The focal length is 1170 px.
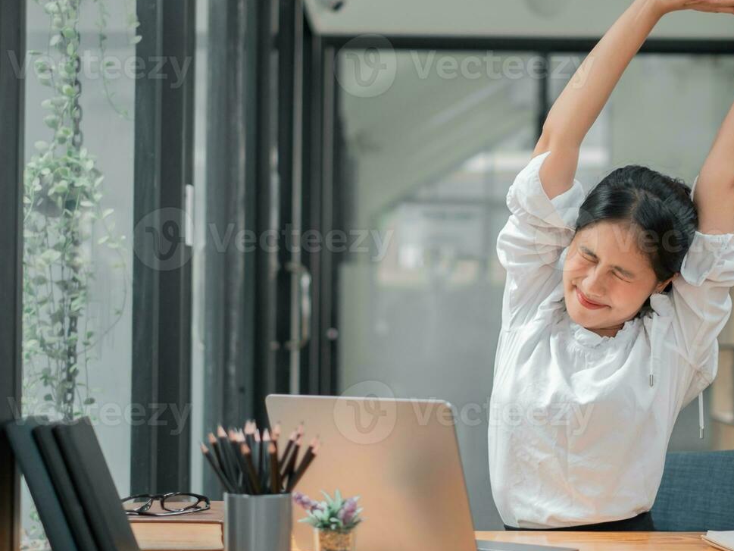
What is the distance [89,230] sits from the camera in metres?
2.19

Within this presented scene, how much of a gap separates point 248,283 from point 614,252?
2410 mm

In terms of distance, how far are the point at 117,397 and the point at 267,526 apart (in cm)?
108

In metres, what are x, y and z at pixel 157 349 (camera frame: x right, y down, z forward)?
(-0.46, 0.16, 2.61)

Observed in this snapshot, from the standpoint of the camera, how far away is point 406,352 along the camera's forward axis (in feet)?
19.4

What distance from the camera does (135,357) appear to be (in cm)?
252

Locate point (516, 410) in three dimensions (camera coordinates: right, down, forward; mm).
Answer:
(230, 208, 1799)

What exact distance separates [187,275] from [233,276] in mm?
785

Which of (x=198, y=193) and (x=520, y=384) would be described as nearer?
(x=520, y=384)

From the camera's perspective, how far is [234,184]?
347cm

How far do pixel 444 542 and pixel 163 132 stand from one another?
1.42 m

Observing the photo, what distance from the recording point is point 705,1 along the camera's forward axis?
5.51 ft

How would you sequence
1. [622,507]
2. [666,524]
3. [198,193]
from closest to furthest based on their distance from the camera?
[622,507]
[666,524]
[198,193]

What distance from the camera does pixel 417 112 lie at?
5931mm

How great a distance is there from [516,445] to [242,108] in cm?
207

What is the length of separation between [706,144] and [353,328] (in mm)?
1994

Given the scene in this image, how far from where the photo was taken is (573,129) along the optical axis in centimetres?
176

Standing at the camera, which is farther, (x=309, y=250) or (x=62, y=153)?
(x=309, y=250)

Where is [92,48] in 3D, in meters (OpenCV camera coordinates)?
(-0.52, -0.43, 2.24)

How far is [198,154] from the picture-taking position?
307 centimetres

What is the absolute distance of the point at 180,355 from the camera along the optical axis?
262 centimetres

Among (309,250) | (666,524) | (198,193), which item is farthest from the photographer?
(309,250)
